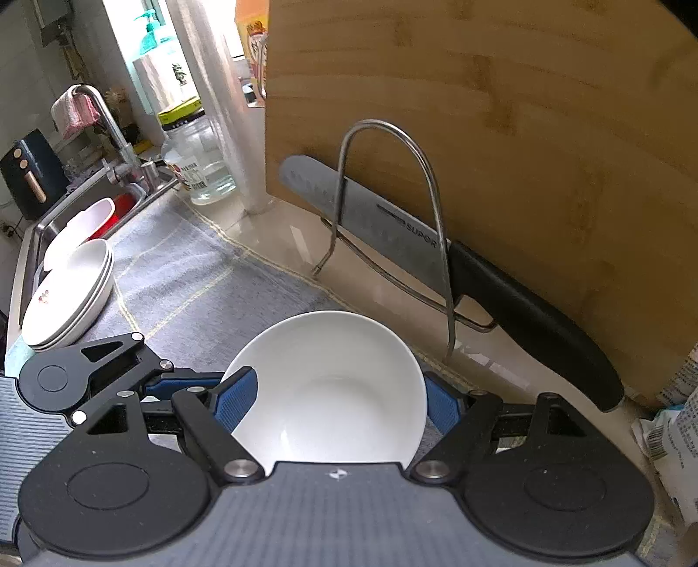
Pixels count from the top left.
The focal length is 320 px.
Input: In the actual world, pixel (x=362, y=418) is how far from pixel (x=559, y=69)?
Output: 195 millimeters
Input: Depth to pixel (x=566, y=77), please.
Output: 95 millimeters
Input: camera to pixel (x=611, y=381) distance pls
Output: 119 millimeters
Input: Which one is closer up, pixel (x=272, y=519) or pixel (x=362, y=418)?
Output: pixel (x=272, y=519)
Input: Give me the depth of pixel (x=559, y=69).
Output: 94 millimeters
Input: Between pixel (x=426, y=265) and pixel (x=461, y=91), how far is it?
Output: 107 millimeters
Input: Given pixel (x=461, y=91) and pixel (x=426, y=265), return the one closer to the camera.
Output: pixel (x=461, y=91)
